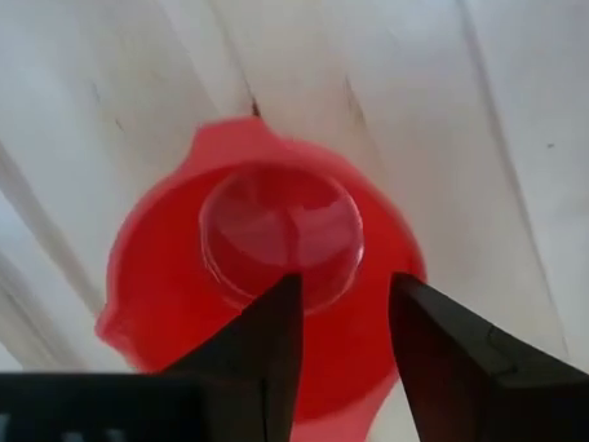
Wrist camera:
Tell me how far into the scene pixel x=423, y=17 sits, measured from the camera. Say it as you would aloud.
One hundred thirty-four millimetres.
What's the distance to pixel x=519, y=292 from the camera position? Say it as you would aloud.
One hundred sixty-six millimetres.
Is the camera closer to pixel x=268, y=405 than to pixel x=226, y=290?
Yes.
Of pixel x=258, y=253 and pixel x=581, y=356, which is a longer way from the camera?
Pixel x=581, y=356.
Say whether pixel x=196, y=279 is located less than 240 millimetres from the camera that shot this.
Yes.
